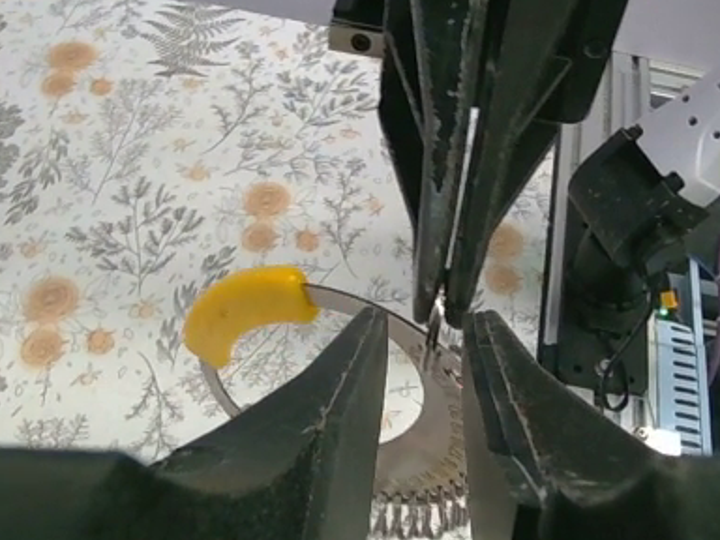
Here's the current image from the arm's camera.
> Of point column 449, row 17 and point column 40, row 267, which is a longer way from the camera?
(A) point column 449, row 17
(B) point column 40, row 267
B
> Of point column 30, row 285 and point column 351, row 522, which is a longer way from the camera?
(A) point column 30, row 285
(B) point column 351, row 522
A
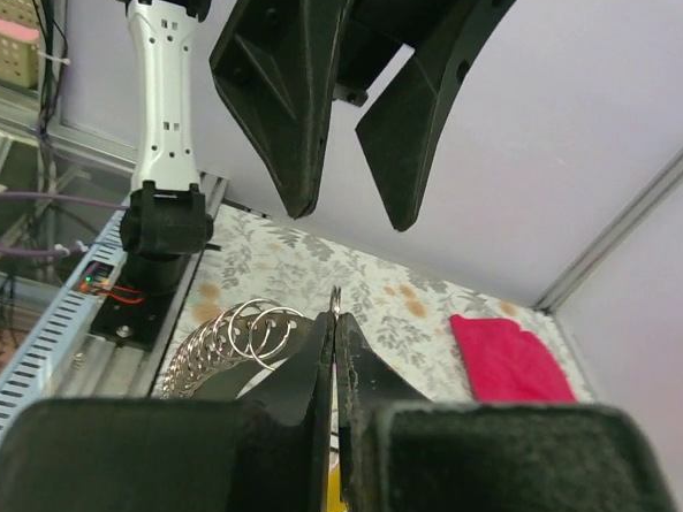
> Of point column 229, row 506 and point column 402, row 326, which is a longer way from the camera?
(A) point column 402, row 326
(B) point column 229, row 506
A
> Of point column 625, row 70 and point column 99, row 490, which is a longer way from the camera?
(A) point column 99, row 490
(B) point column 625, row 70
B
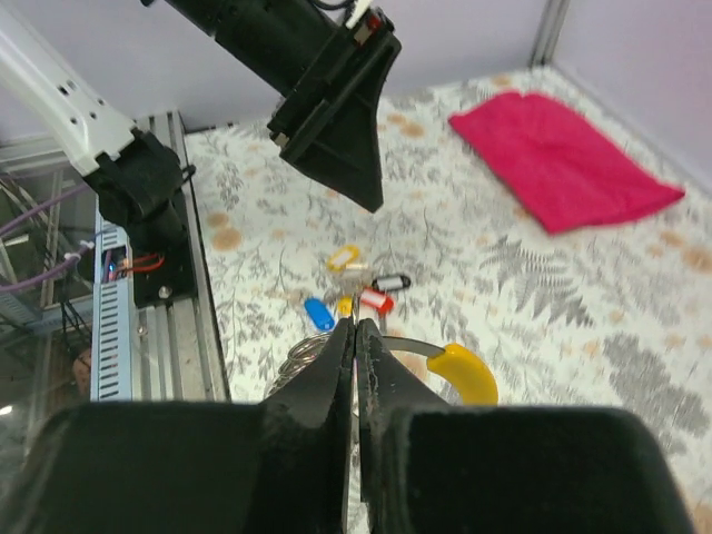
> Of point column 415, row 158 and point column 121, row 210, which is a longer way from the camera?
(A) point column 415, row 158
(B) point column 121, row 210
A
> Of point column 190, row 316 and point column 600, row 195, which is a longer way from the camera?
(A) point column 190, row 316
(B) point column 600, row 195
B
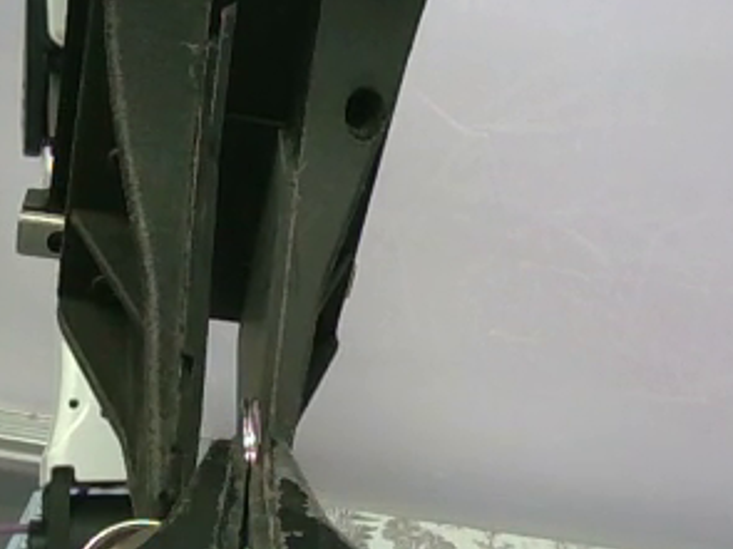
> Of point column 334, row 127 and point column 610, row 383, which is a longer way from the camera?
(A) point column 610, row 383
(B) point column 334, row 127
A
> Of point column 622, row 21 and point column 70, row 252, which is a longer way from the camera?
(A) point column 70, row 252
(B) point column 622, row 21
B
